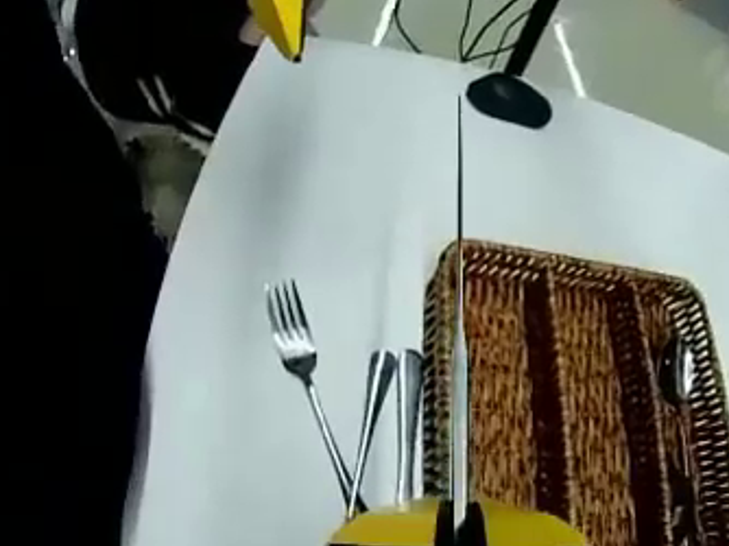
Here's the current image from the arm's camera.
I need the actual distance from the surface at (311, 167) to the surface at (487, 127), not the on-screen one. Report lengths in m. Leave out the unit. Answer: 0.203
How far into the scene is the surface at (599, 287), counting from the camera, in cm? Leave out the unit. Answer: 36.3
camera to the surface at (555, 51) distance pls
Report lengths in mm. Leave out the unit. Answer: 2185
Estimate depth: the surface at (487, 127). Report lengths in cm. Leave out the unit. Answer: 48.0
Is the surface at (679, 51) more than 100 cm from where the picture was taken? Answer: yes
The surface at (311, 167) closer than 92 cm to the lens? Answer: yes
